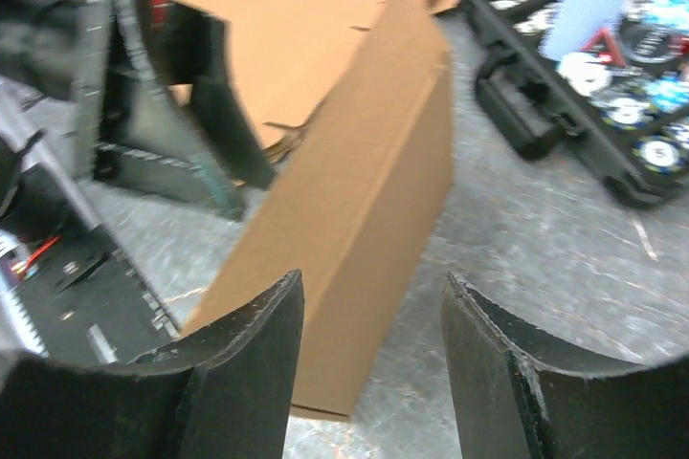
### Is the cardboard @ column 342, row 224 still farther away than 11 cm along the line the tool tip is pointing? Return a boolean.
false

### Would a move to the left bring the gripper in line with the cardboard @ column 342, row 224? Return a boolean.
true

